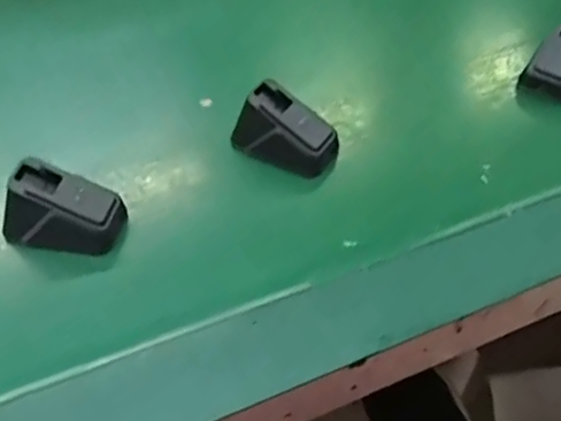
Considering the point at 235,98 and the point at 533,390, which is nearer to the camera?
the point at 533,390

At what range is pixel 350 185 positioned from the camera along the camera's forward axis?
1.584 m

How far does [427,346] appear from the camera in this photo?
0.413 metres

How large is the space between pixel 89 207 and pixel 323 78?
105.3cm

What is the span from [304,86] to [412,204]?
36.6cm

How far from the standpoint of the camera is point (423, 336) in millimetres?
412

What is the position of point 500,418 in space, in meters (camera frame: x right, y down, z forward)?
(0.348, 0.328, 1.135)

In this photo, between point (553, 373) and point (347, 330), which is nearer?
point (347, 330)

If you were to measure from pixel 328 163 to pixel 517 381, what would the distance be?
815 millimetres

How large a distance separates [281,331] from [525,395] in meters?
0.886

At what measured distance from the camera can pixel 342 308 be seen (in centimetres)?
40.3

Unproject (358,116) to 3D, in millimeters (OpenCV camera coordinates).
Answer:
(160, -193, 1476)

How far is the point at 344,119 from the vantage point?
1.479 meters

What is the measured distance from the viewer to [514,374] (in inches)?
45.82

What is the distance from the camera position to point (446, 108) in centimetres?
140.0

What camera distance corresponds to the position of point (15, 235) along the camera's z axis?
1.418 feet

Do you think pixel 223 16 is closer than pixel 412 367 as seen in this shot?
No

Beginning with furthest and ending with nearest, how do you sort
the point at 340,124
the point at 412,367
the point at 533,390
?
the point at 340,124, the point at 533,390, the point at 412,367

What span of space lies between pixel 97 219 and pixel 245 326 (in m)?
0.110

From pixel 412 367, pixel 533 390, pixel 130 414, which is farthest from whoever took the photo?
pixel 533 390

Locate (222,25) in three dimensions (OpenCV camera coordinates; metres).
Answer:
(-0.108, -0.345, 1.338)

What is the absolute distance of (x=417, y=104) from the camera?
1.412 m

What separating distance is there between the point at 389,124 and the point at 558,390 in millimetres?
606
